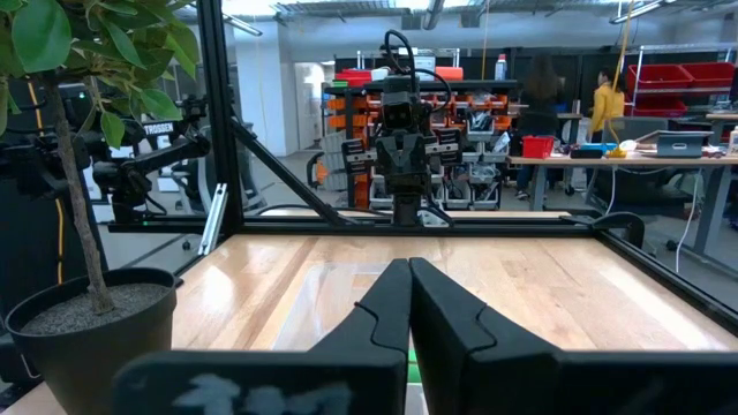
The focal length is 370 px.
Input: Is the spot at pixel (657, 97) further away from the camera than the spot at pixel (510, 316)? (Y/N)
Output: Y
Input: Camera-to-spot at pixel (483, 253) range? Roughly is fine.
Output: 62 cm
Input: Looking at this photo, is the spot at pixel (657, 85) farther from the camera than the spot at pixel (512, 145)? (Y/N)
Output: Y
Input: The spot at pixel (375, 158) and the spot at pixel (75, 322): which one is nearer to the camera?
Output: The spot at pixel (75, 322)
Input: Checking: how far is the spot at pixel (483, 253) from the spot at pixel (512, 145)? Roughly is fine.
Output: 164 cm
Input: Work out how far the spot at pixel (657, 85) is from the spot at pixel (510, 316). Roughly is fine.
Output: 377 cm
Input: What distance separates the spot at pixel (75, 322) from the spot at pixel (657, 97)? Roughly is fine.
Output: 415 cm
